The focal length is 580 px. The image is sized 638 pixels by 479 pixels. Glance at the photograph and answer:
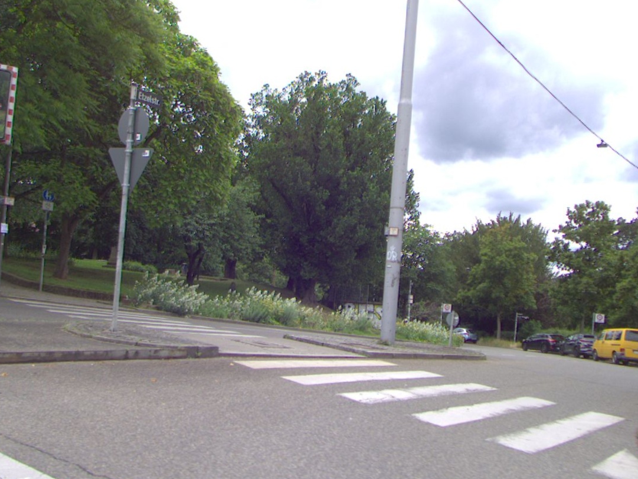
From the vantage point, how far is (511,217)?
6683cm

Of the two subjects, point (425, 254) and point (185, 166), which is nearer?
point (185, 166)

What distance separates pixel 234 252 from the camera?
29042mm

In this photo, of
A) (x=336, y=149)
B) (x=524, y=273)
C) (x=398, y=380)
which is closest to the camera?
(x=398, y=380)

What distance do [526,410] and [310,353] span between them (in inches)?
161

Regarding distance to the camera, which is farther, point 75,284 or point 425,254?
point 425,254

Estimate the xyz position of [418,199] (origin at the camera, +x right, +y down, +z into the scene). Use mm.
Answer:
(6556, -2525, 38980)

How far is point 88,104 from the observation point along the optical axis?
1647 centimetres

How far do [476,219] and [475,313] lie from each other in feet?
35.5

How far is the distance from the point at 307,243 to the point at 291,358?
2534cm

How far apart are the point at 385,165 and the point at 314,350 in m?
26.1

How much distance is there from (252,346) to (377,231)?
2416 centimetres

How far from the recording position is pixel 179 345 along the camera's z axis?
845 cm

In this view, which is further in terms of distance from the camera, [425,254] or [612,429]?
[425,254]

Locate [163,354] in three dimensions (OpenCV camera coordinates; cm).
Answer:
(-214, 152, 790)

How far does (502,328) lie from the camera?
62.1 metres

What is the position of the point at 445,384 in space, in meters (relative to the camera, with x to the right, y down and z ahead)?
(2.12, 2.33, 9.65)

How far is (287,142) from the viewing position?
1331 inches

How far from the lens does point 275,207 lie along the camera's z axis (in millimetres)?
40166

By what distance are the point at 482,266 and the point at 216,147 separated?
38730 millimetres

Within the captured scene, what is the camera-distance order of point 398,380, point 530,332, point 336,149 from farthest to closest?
point 530,332 → point 336,149 → point 398,380

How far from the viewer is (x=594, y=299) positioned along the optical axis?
43686 millimetres

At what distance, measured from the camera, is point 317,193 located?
33040mm
